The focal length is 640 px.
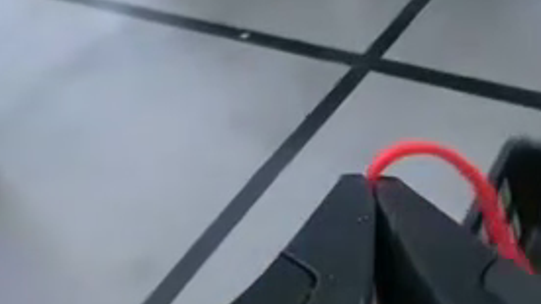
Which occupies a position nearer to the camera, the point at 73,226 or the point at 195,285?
the point at 195,285

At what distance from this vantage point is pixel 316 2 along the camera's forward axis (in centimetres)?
245.5

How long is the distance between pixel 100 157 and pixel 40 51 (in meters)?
0.934

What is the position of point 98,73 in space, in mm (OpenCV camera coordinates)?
(-678, -315, 2560)

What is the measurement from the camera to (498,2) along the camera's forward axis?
2.098 metres

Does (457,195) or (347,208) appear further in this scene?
(457,195)

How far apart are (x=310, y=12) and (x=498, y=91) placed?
87.6 cm

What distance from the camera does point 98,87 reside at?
248.7 centimetres

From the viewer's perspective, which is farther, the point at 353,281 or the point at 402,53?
the point at 402,53

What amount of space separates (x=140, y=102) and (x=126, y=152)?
0.248 m

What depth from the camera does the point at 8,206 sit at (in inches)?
84.51

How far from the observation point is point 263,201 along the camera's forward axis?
179.2cm

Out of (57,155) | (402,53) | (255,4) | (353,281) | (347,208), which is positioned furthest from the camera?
(255,4)

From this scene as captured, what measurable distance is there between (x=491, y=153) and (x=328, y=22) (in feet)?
3.028

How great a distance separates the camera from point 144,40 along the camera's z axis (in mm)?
2648

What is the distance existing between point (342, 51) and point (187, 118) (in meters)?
0.578

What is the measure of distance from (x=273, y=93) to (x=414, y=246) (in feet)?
6.786

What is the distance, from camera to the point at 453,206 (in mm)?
1566

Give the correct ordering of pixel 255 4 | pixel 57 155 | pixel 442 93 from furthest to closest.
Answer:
pixel 255 4, pixel 57 155, pixel 442 93

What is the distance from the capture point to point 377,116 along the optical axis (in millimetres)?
1889

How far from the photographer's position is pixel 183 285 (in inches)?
65.80

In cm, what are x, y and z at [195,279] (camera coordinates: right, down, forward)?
(-19.0, 32.3, 167.5)

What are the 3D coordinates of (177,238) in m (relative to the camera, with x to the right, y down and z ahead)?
(-0.254, 0.235, 1.801)
